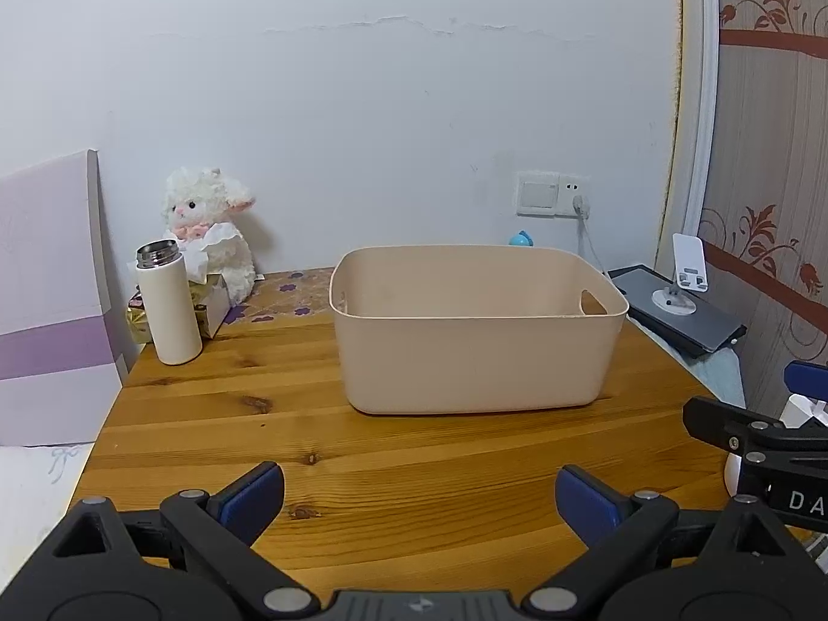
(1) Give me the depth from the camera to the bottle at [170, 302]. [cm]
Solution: 49.4
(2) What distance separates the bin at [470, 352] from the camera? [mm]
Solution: 410
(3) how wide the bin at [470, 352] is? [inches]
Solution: 10.8
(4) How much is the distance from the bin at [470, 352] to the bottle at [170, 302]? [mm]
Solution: 370
